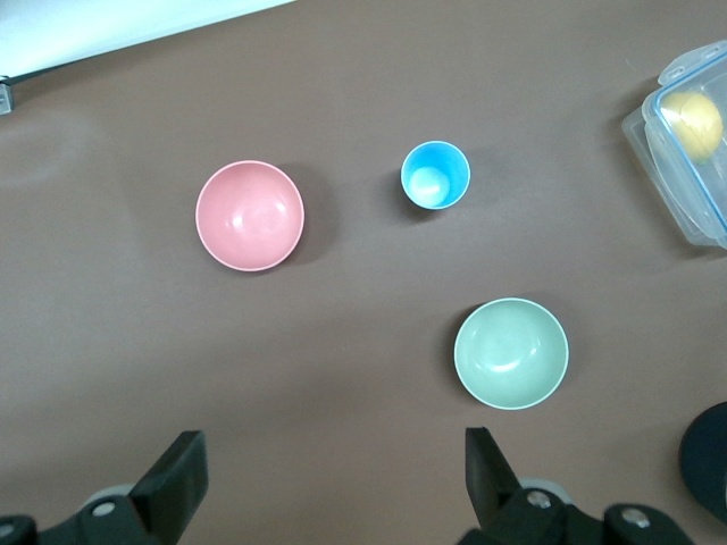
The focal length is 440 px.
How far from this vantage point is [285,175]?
540 mm

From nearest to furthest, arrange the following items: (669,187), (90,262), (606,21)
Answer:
1. (669,187)
2. (606,21)
3. (90,262)

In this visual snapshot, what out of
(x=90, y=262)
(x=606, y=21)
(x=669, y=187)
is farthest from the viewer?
(x=90, y=262)

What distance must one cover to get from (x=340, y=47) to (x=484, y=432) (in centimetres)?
55.7

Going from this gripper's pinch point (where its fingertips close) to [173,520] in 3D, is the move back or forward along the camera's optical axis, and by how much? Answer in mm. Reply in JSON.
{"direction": "back", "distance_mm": 40}

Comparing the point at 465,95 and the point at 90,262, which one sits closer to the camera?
the point at 465,95

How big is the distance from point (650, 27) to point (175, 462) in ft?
2.26

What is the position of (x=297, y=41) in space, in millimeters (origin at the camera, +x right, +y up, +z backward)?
(-91, 306, -573)

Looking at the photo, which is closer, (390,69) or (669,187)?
(669,187)

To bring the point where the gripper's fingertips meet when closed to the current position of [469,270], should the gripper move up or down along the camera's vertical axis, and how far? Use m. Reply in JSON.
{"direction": "up", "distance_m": 0.064}

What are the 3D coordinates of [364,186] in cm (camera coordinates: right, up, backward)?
(-0.3, 11.4, -57.6)

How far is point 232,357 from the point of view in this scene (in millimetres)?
594

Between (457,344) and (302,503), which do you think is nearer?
(457,344)

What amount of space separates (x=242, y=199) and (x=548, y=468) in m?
0.53

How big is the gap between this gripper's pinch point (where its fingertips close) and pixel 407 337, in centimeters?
42.2

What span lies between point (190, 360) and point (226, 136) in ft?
1.00

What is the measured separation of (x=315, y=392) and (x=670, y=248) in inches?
19.51

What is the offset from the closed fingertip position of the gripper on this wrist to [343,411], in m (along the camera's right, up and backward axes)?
(-0.020, -0.124, -0.424)

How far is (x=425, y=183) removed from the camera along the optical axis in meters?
0.56

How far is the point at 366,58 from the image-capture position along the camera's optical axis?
1.864 feet

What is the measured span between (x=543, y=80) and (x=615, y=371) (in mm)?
386

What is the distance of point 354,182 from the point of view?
0.58 meters

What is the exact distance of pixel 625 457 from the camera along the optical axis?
0.57 m

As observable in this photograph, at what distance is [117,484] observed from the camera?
1.997 ft

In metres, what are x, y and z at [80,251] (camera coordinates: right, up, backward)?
(-0.396, 0.032, -0.602)

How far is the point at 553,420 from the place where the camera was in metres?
0.57

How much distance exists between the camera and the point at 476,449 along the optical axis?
0.13 m
